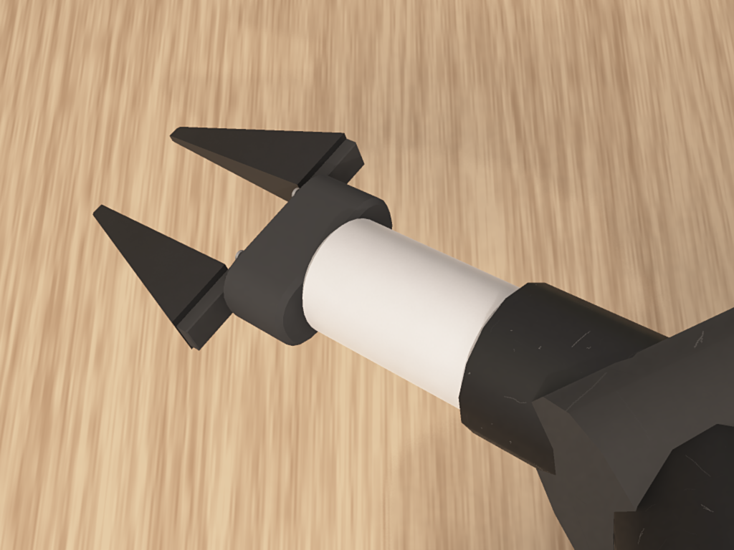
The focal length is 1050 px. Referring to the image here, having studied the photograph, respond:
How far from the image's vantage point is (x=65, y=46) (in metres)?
0.648

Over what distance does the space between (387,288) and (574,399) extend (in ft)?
0.277

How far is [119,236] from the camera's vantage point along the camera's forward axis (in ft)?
1.416

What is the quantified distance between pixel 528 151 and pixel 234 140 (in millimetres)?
230

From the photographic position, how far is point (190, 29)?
65.5 cm

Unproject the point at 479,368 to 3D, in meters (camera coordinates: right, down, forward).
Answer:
(0.035, 0.029, 0.325)

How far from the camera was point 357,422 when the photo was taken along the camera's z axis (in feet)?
1.783

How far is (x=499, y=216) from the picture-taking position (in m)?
0.598

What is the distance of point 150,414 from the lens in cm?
54.4

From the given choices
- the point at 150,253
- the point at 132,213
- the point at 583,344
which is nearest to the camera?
the point at 583,344

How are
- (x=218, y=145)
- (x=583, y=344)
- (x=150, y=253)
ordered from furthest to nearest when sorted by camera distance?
1. (x=218, y=145)
2. (x=150, y=253)
3. (x=583, y=344)

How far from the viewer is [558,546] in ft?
1.695

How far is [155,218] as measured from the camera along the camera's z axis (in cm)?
59.5

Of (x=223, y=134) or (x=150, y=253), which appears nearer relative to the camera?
(x=150, y=253)

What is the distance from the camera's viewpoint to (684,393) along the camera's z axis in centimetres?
28.5

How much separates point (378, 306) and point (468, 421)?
0.049 metres

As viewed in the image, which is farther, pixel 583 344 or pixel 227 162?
pixel 227 162

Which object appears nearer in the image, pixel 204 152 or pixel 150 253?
pixel 150 253

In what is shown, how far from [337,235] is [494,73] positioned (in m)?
0.303

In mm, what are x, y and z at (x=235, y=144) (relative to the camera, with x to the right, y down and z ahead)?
(-56, -55, 444)

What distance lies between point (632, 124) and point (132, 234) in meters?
0.331

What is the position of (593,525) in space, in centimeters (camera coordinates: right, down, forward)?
(6.6, 7.3, 30.6)

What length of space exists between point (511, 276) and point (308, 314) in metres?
0.227
